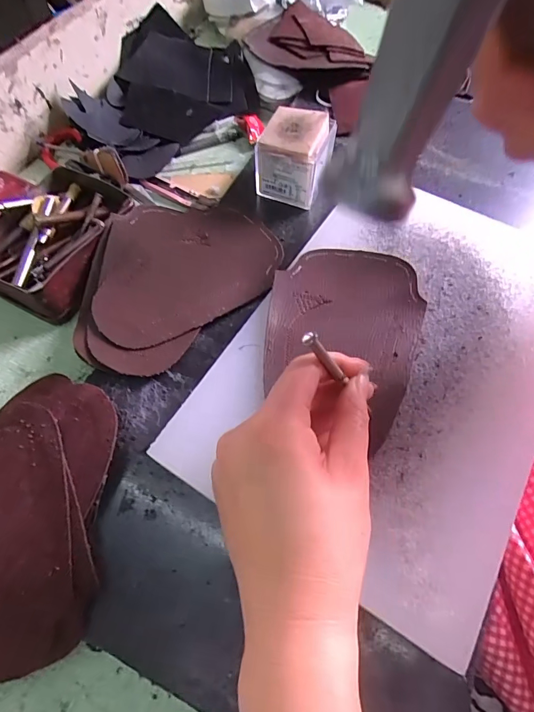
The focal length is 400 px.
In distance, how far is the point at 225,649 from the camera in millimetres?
218

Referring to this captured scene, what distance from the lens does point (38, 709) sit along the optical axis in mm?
224

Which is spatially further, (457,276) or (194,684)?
(457,276)

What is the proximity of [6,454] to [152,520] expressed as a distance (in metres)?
0.103

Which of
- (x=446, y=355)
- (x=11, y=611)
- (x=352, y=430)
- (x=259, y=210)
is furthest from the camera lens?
(x=259, y=210)

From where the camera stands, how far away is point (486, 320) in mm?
282

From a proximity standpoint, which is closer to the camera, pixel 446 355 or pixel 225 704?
pixel 225 704

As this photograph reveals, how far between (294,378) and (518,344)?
7.12 inches

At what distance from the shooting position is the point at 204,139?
43.8 cm

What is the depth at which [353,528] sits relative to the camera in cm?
16.3

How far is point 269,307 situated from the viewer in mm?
277

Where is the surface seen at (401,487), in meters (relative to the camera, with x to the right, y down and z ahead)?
(0.077, 0.076, 0.229)

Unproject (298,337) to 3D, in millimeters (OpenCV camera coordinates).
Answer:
(21, -13, 268)

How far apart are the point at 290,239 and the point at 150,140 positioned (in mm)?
205

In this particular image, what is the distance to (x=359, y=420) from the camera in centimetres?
19.6

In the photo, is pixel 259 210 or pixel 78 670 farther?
pixel 259 210

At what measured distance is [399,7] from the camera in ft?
0.304

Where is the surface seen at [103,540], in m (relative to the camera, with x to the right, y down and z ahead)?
(-0.100, 0.112, 0.241)

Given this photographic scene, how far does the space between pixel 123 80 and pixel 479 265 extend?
0.442m

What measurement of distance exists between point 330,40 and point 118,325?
0.429 m

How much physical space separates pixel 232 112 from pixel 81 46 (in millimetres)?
170

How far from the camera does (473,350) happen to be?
0.269 meters

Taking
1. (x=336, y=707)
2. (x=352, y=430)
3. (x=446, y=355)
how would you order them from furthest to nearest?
1. (x=446, y=355)
2. (x=352, y=430)
3. (x=336, y=707)
